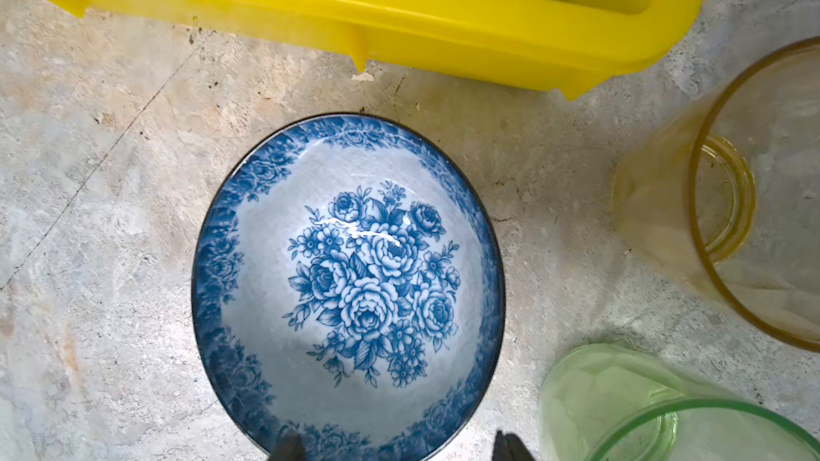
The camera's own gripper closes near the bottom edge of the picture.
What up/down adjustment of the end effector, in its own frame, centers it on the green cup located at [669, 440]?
down: 9.8cm
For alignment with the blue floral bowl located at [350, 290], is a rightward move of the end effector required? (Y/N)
N
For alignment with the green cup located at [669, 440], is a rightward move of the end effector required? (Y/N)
Y
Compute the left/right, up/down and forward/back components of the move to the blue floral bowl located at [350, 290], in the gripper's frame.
left: 1.8cm, down: 3.3cm, forward: 10.0cm
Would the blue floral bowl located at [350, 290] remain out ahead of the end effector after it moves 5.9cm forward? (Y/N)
Y
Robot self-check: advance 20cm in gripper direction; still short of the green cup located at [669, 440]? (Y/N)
N
